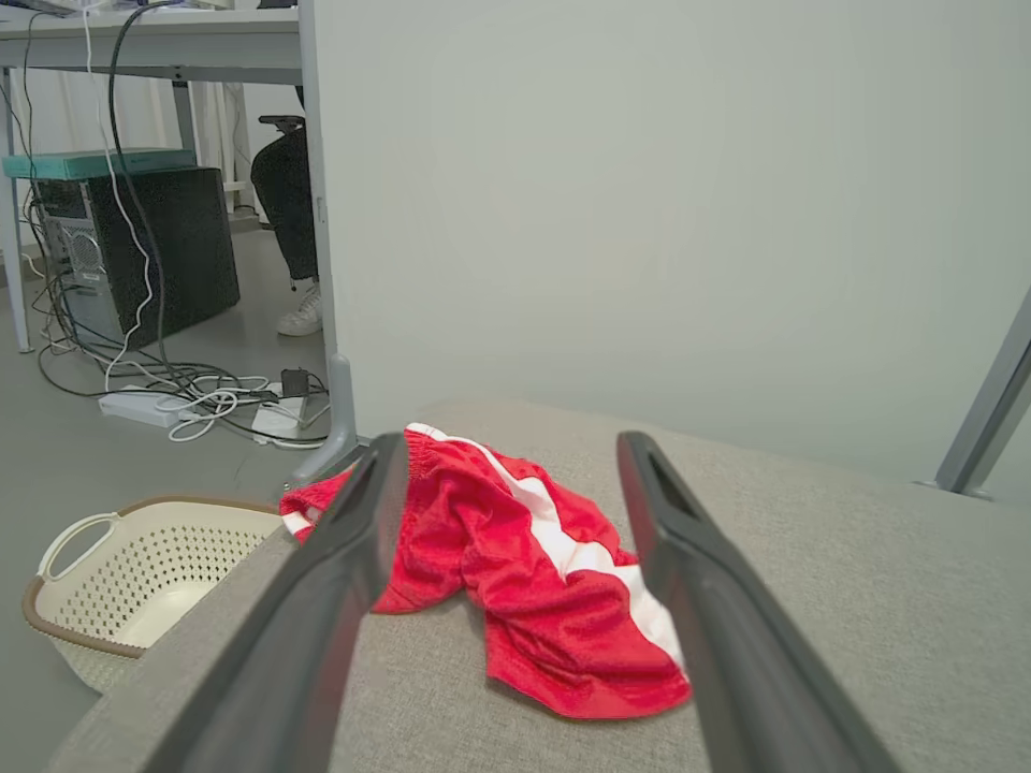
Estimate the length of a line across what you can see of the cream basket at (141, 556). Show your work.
True span ≈ 24.0 cm
Opposite edges: (53, 641), (202, 499)
Span in the image = √((202 − 53)² + (641 − 499)²) = 206 px
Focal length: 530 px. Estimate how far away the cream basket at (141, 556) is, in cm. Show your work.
Depth = focal length × true span ÷ span in the image = 530 × 24.0 ÷ 206 = 61.7 cm
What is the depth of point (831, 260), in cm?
66.5
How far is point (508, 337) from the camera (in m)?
0.843
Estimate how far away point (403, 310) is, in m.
0.882
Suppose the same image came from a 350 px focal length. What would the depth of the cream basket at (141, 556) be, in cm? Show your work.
Depth = focal length × true span ÷ span in the image = 350 × 24.0 ÷ 206 = 40.8 cm
